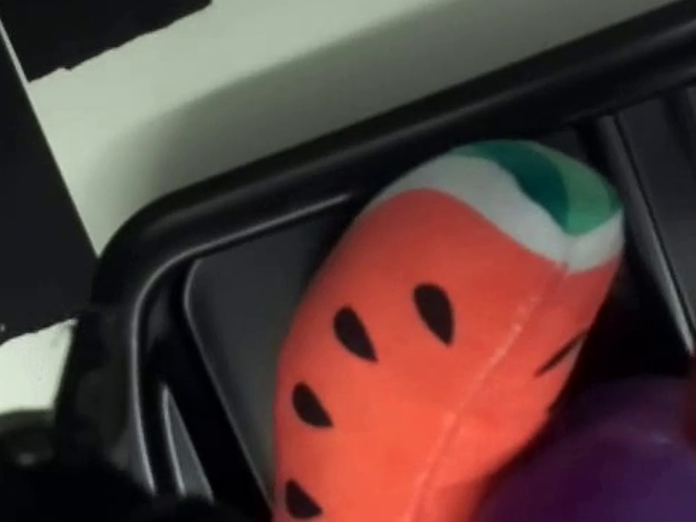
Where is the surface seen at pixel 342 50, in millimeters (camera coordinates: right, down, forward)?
(-2, -48, 239)

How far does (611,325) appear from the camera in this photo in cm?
24.5

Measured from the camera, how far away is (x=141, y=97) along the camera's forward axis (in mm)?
247

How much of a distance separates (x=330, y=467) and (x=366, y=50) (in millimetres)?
94

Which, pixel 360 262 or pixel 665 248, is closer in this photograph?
pixel 360 262

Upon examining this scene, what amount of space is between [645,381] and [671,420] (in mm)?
21

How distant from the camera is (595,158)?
0.237 metres

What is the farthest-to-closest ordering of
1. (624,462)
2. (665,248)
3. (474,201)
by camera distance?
(665,248) > (624,462) > (474,201)

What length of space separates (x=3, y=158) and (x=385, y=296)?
119 mm

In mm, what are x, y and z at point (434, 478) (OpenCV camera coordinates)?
(16, 41, 204)

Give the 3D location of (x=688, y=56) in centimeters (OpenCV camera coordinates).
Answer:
(6.4, -3.9, 20.7)

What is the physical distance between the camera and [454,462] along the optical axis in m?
0.203

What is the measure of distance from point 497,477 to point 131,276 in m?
0.086

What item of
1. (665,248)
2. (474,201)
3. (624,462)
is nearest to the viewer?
(474,201)

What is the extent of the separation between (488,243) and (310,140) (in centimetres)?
5.8

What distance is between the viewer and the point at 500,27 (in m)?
0.234

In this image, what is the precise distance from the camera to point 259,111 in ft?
0.802

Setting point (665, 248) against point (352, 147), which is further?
point (665, 248)

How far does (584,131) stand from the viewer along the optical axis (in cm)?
23.6

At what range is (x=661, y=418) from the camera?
212 mm

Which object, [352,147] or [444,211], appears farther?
[352,147]

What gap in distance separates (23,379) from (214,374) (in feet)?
0.173

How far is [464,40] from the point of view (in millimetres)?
236
